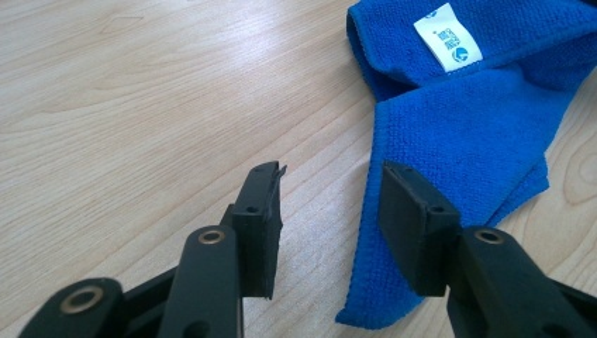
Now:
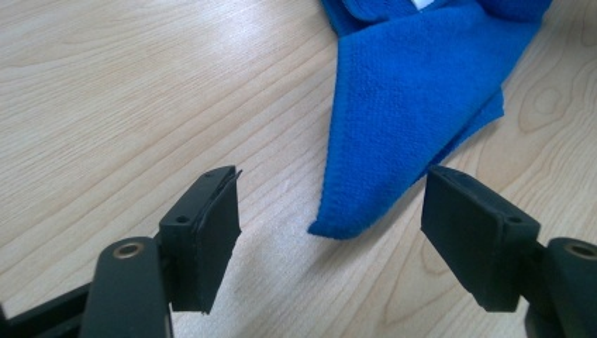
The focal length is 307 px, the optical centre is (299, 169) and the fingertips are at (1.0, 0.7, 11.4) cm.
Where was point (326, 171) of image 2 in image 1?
[357, 245]
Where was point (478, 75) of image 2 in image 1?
[519, 145]
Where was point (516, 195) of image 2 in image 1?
[567, 277]
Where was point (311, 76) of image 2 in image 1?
[345, 133]
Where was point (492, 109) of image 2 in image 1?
[535, 180]
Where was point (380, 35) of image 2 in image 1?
[419, 104]
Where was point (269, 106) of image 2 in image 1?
[301, 165]
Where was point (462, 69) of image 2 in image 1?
[503, 138]
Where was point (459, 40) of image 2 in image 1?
[500, 104]
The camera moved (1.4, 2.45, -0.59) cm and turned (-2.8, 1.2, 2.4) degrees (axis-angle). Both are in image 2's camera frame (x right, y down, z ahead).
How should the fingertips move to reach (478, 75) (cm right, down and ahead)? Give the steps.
In image 1: (519, 145)
Lens distortion: small
With the camera's turn undone = (519, 145) rotated by (2.8, -1.2, -2.4) degrees = (509, 121)
Shift in y = 121 - 75 = 46 px
Pixels from centre = 121 - 169 = -48 px
Depth = (focal length × move down - pixels from centre × move ahead) / shift = (307 × 2.45 - (-48) × (-0.59)) / 46 = (752.15 - 28.32) / 46 = 723.83 / 46 = 15.7 cm
Right of the camera ≈ 9.3 cm
Down from the camera ≈ -4.9 cm
Offset = (right, down, depth) - fingertips = (9.3, -4.9, 15.7) - (1.0, 0.7, 11.4) = (8.3, -5.6, 4.3) cm
Between the fingers? no
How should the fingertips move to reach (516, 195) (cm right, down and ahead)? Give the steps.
In image 1: (567, 277)
Lens distortion: small
With the camera's turn undone = (567, 277) rotated by (2.8, -1.2, -2.4) degrees = (556, 248)
Shift in y = 248 - 195 = 53 px
Pixels from centre = 248 - 169 = 79 px
Depth = (focal length × move down - pixels from centre × move ahead) / shift = (307 × 2.45 - 79 × (-0.59)) / 53 = (752.15 - (-46.61)) / 53 = 798.76 / 53 = 15.1 cm
Right of the camera = (x - centre x) × depth / focal length = (516 - 299) × 15.1 / 307 = 10.7 cm
Down from the camera = (y - centre y) × depth / focal length = (195 - 169) × 15.1 / 307 = 1.3 cm
Offset = (right, down, depth) - fingertips = (10.7, 1.3, 15.1) - (1.0, 0.7, 11.4) = (9.7, 0.6, 3.7) cm
Between the fingers? no
